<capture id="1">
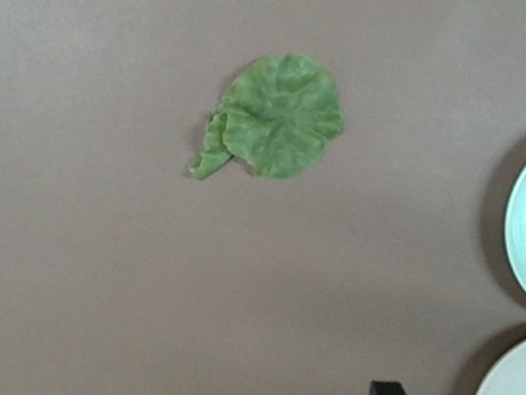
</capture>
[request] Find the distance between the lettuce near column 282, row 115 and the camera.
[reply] Relative to the camera, the lettuce near column 282, row 115 sits at a depth of 58.1 cm.
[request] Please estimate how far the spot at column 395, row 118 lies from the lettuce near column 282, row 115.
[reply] The spot at column 395, row 118 and the lettuce near column 282, row 115 are 10.7 cm apart.
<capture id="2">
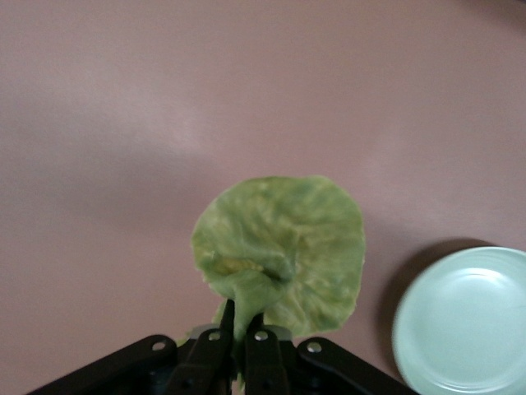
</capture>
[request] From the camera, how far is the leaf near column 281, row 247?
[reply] Seen from the camera, the leaf near column 281, row 247 lies at a depth of 15.8 cm.
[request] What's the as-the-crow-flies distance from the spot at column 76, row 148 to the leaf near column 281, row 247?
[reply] The vector from the spot at column 76, row 148 to the leaf near column 281, row 247 has a length of 31.4 cm.
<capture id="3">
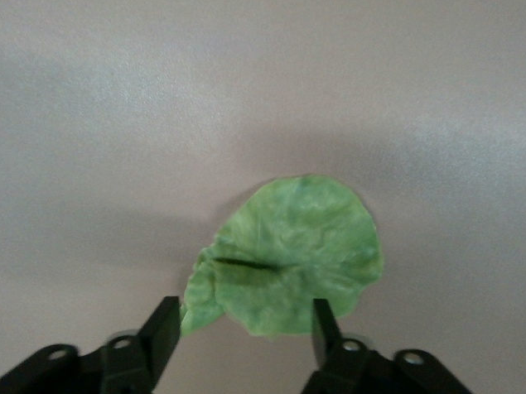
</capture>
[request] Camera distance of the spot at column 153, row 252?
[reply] From where the picture was taken, the spot at column 153, row 252 is about 22.1 cm away.
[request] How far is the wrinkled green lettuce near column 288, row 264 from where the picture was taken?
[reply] From the lens, the wrinkled green lettuce near column 288, row 264 is about 21.2 cm away.
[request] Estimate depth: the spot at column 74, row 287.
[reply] From the viewpoint of this photo, the spot at column 74, row 287 is 22.8 cm away.
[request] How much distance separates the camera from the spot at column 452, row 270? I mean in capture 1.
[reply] The spot at column 452, row 270 is at a depth of 62.4 cm.
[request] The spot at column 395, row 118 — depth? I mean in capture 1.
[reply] The camera sees the spot at column 395, row 118 at a depth of 59.9 cm.
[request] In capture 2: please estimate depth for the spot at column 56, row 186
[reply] Measured from the camera, the spot at column 56, row 186 is 36.6 cm away.
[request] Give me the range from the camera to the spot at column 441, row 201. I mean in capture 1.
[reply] The distance between the lens and the spot at column 441, row 201 is 61.4 cm.
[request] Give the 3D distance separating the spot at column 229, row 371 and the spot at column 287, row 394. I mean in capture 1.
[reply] The spot at column 229, row 371 and the spot at column 287, row 394 sit about 6.1 cm from each other.
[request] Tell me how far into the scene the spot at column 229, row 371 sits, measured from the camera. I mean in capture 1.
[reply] The spot at column 229, row 371 is at a depth of 61.7 cm.
